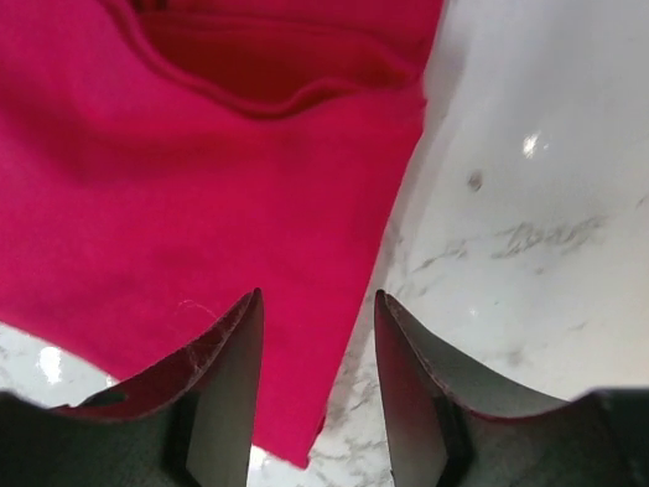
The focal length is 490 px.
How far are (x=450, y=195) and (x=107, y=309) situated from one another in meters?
0.172

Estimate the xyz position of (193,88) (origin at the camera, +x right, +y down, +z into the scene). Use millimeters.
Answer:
(-44, -53, 164)

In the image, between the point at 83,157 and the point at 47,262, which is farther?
the point at 47,262

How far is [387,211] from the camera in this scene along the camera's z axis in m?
0.181

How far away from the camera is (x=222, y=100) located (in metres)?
0.164

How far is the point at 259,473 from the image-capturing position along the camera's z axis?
28.2 centimetres

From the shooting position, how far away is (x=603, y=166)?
0.160 m

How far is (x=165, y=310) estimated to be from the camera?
227 mm

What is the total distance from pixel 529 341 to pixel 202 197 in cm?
14.5

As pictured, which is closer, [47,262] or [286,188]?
[286,188]

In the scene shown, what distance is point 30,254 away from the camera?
0.793 ft

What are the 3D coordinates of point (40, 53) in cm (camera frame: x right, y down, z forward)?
(-11.4, -7.6, 19.2)

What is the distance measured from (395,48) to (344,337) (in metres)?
0.115

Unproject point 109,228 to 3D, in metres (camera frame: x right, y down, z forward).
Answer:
(-0.097, -0.007, 0.217)

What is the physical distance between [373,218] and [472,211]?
0.121ft

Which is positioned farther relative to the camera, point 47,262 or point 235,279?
point 47,262

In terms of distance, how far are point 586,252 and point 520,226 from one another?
0.025 meters

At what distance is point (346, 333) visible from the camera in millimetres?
205

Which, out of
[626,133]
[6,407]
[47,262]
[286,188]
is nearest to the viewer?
[6,407]

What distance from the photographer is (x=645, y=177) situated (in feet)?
0.518

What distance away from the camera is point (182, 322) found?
22.6 centimetres

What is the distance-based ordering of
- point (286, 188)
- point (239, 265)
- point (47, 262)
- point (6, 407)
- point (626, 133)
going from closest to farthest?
point (6, 407) < point (626, 133) < point (286, 188) < point (239, 265) < point (47, 262)

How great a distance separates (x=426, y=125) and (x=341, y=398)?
0.452ft
